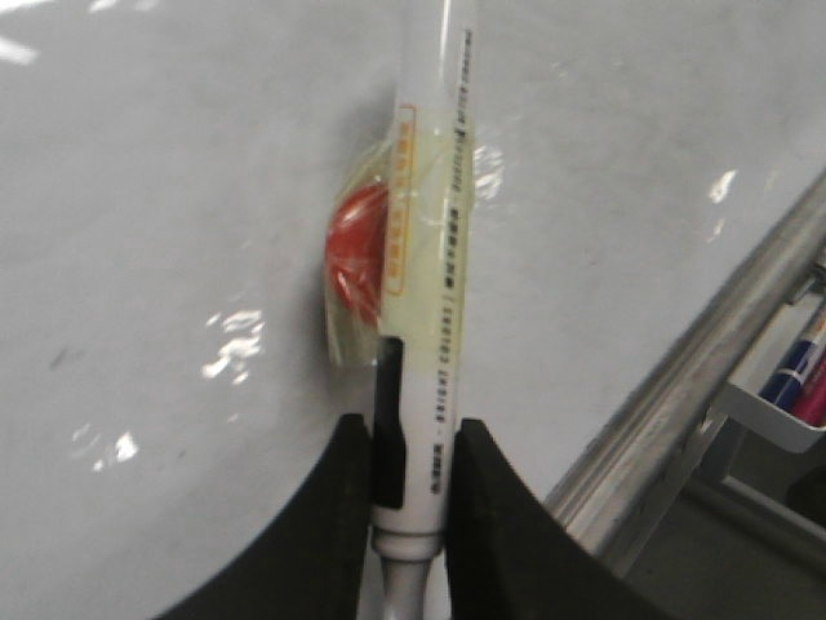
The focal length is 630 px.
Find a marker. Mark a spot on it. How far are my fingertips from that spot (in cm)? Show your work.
Where the fingertips would meet: pixel (411, 465), depth ≈ 11.6 cm
Marker: pixel (431, 162), depth ≈ 11.1 cm
Ahead = object depth - fingertip depth = 11.1 - 11.6 = -0.5 cm
Right of the fingertips ≈ 0.4 cm
Down from the fingertips ≈ -5.4 cm
Total distance = sqrt(ahead^2 + right^2 + down^2) = sqrt((-0.5)^2 + 0.4^2 + (-5.4)^2) = 5.4 cm
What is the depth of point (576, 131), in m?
0.19
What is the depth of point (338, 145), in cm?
15.1
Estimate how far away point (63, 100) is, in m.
0.12
